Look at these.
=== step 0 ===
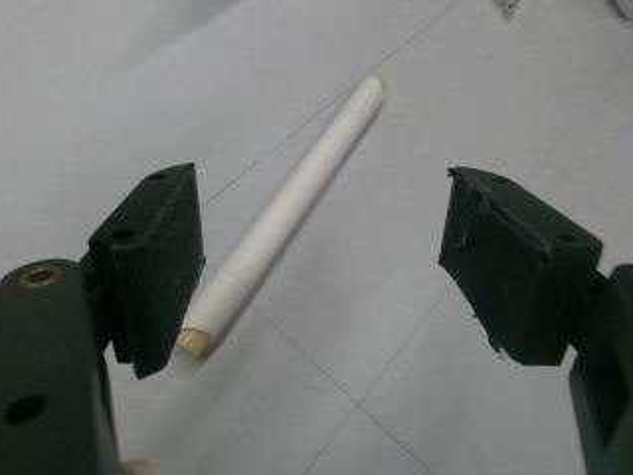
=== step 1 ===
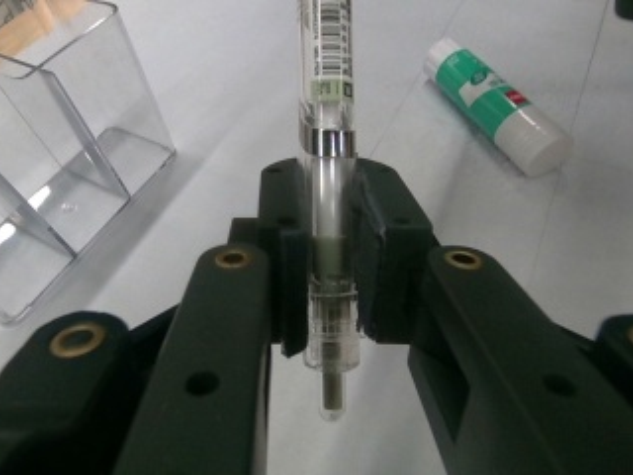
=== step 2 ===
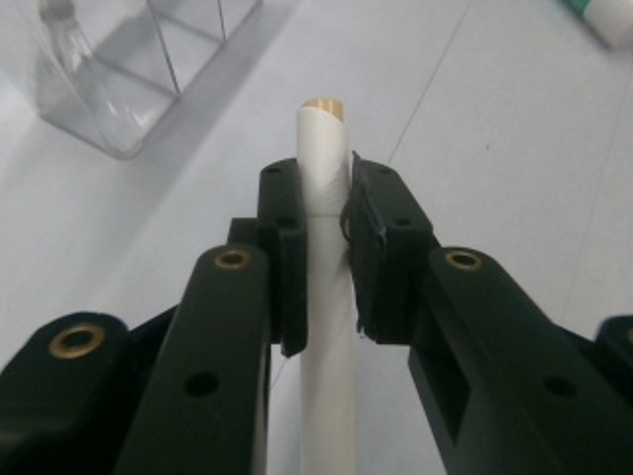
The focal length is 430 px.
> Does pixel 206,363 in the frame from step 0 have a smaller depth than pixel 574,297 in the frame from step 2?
yes
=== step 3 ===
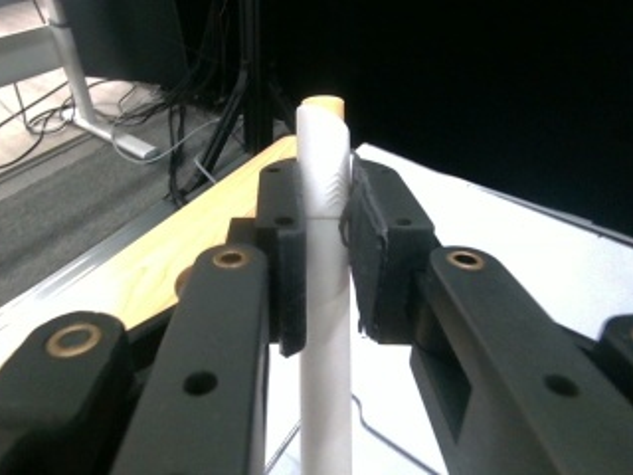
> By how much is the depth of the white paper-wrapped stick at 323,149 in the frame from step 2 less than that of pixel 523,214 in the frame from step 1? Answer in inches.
4.5 inches
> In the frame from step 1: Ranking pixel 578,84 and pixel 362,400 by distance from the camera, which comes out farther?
pixel 578,84
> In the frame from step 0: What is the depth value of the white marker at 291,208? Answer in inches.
about 6.6 inches
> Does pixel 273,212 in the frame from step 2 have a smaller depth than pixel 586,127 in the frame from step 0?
yes
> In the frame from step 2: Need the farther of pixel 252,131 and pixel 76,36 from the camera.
pixel 252,131
